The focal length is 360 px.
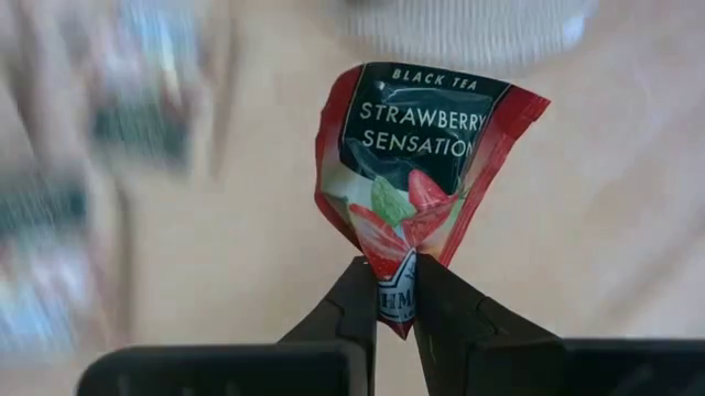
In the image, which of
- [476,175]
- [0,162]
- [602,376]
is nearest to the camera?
[602,376]

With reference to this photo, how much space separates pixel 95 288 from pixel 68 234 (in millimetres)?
24

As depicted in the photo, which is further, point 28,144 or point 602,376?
point 28,144

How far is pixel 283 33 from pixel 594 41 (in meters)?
0.179

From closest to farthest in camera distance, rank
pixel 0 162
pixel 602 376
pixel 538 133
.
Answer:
pixel 602 376 < pixel 0 162 < pixel 538 133

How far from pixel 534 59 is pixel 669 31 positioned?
10.0 centimetres

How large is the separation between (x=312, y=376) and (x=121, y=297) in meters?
0.141

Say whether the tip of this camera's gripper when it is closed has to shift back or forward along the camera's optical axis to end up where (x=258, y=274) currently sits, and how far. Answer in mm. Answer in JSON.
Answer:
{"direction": "forward", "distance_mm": 45}

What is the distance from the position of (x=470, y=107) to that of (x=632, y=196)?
16.4cm

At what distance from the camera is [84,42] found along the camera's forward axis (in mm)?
150

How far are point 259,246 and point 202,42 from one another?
0.310ft

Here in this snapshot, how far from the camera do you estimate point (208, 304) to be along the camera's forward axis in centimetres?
14.9

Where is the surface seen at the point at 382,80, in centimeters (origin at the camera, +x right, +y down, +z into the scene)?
(0.7, -3.0, 9.0)

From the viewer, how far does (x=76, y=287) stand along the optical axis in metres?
0.136

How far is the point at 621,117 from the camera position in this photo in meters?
0.203

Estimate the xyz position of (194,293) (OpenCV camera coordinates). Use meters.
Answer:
(-0.068, 0.038, 0.149)

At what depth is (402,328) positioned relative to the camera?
8.7cm

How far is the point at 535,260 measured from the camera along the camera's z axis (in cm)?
18.0

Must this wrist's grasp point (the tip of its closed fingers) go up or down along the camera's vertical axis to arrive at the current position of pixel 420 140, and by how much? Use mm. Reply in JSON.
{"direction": "up", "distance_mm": 35}

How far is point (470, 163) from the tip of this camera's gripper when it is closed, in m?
0.039

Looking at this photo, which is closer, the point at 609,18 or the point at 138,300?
the point at 138,300

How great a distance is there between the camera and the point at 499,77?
190 mm

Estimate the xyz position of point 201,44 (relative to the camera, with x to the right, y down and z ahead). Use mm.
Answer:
(-68, -70, 157)

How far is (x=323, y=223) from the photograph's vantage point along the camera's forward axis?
0.163 m

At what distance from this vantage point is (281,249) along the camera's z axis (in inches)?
6.23

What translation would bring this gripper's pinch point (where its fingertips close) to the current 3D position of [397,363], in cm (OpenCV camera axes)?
(0.8, 5.4, 5.0)
